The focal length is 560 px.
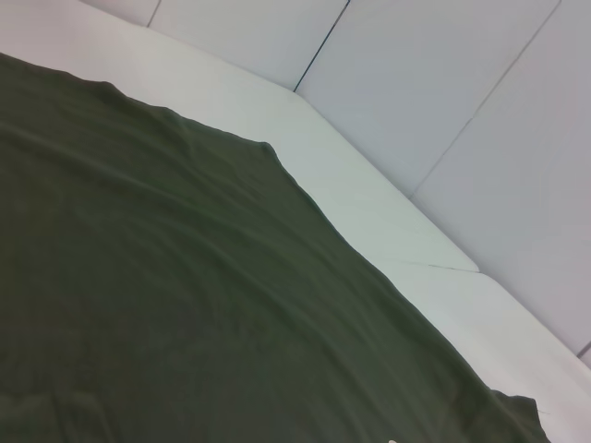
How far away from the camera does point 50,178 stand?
421 mm

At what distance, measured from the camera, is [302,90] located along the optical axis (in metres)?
1.227

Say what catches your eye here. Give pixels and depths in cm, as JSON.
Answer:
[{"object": "navy green shirt", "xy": [186, 315], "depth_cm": 37.7}, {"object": "white table", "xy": [369, 194], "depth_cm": 89.6}]

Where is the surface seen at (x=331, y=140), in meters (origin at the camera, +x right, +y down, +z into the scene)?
(0.080, -0.159, 1.053)

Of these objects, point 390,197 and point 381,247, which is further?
point 390,197

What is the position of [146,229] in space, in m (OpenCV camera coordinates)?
(-0.111, 0.003, 0.438)

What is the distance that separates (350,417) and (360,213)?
42.9 centimetres

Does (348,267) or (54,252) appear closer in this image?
(54,252)

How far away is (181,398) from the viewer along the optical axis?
315mm

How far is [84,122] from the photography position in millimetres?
529

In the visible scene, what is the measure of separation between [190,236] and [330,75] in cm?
79.9

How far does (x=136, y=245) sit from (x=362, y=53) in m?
0.833

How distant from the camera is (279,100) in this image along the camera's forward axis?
42.33 inches

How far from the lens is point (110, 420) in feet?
0.896

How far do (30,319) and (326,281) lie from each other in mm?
296

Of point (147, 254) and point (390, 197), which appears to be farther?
point (390, 197)

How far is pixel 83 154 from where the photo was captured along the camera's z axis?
1.567ft

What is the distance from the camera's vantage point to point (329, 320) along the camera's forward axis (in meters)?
0.480
